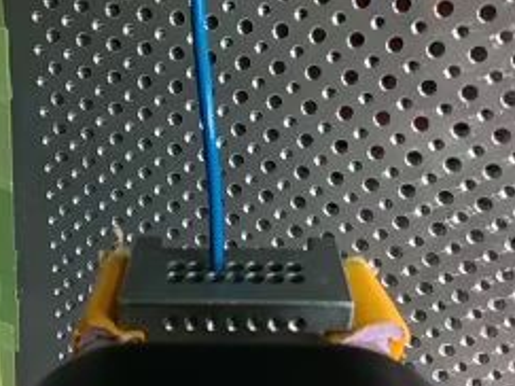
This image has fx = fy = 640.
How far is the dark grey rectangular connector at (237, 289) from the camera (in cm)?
11.3
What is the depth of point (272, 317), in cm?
11.1
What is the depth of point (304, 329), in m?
0.112
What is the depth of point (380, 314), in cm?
11.5
